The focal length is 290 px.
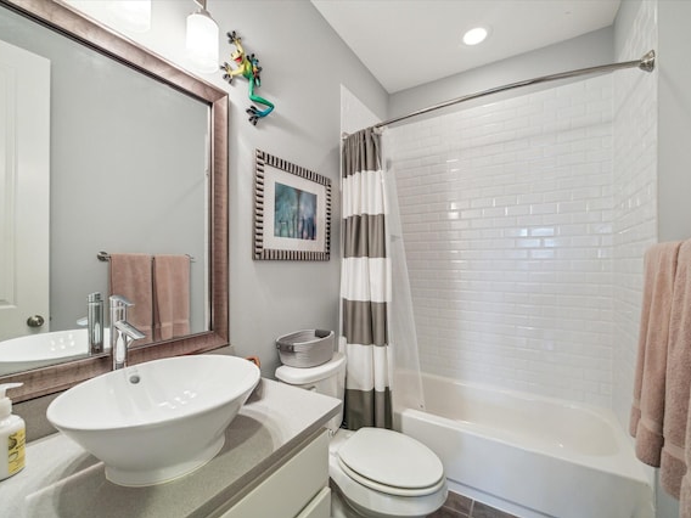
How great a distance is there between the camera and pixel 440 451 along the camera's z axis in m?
1.58

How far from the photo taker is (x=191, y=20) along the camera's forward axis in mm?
976

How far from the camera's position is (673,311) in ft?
2.81

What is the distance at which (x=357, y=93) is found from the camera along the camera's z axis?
83.4 inches

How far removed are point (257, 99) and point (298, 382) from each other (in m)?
1.25

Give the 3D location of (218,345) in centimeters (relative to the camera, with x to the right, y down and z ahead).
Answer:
(-50, 34, 113)

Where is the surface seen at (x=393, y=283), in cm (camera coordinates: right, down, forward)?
(29, 15, 177)

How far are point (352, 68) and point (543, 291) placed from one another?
2.00 m

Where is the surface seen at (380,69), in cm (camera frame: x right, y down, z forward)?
(26, -145, 225)

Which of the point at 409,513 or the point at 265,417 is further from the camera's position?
the point at 409,513

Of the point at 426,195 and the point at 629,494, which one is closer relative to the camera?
the point at 629,494

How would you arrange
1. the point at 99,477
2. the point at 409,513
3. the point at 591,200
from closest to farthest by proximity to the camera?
the point at 99,477, the point at 409,513, the point at 591,200

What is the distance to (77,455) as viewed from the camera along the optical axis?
634 millimetres

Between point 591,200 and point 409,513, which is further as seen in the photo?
point 591,200

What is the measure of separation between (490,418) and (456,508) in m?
0.71

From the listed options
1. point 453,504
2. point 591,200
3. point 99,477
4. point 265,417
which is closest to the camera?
point 99,477

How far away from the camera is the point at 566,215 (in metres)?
1.89

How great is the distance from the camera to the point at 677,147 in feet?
3.69

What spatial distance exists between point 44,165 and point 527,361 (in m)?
2.54

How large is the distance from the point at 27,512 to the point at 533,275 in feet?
7.72

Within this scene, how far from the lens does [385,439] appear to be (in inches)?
54.4

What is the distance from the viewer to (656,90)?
118cm

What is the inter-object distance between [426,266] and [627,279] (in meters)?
1.14
